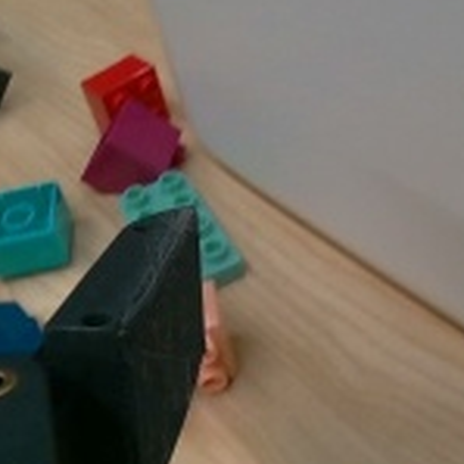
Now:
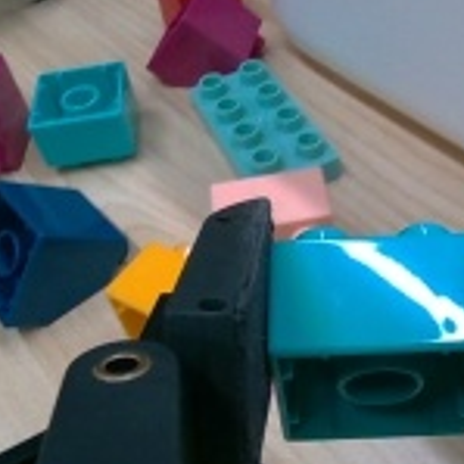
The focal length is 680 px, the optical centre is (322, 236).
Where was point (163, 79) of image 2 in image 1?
[96, 188]
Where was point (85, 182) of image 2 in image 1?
[26, 289]
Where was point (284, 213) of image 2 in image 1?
hidden
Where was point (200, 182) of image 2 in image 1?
hidden
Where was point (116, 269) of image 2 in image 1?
hidden
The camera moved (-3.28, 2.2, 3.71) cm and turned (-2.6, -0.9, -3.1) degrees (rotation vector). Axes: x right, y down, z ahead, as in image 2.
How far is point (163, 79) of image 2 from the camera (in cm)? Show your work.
Same point in image 1: (96, 188)
Lens distortion: small
Corrected for the turn = (96, 188) rotated by (2.6, 0.9, 3.1) degrees = (111, 145)
Shift in y = 145 - 79 = 66 px
Pixels from centre = 145 - 236 = -91 px
Depth = (focal length * move down - pixels from centre * move ahead) / shift = (680 * 2.2 - (-91) * 3.71) / 66 = (1496 - (-337.61)) / 66 = 1833.61 / 66 = 27.8 cm
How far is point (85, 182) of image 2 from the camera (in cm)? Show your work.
Same point in image 1: (26, 289)
Lens distortion: small
Corrected for the turn = (26, 289) rotated by (2.6, 0.9, 3.1) degrees = (38, 242)
Shift in y = 242 - 182 = 60 px
Pixels from centre = 242 - 236 = 6 px
Depth = (focal length * move down - pixels from centre * move ahead) / shift = (680 * 2.2 - 6 * 3.71) / 60 = (1496 - 22.26) / 60 = 1473.74 / 60 = 24.6 cm
